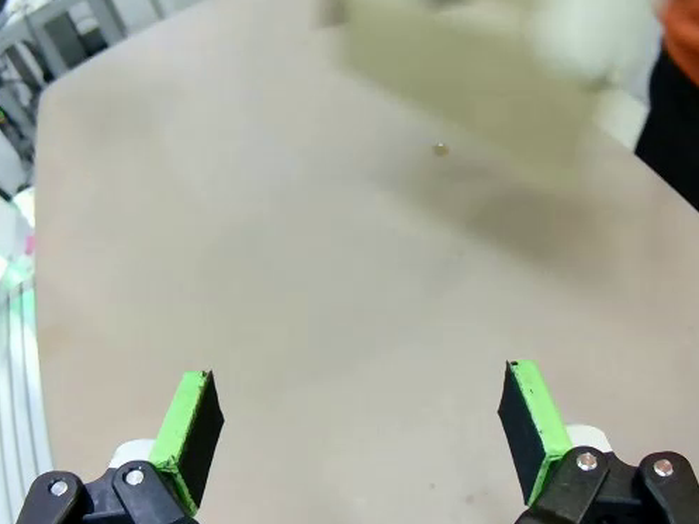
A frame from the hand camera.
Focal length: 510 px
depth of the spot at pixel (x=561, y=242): 399 mm
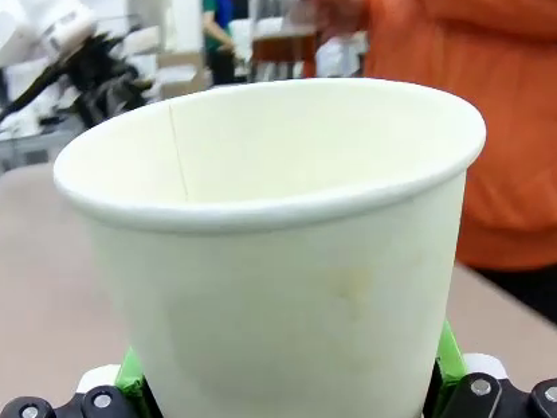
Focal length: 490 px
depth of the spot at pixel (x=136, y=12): 5489 mm
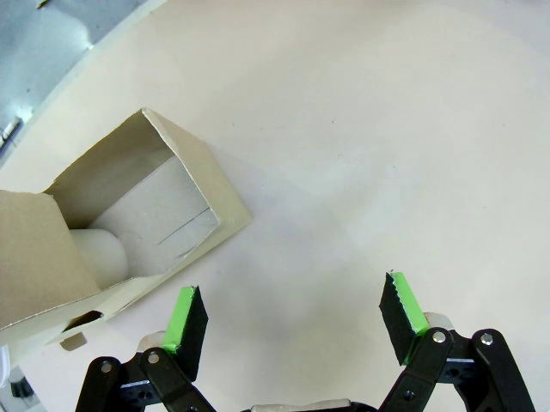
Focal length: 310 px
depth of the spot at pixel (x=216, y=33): 255 mm
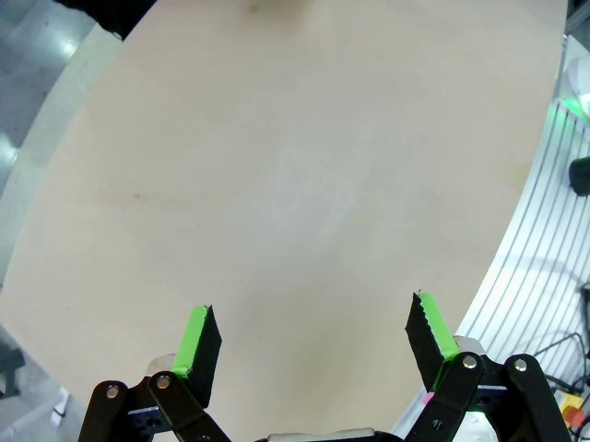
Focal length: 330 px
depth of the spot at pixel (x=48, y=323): 385 mm
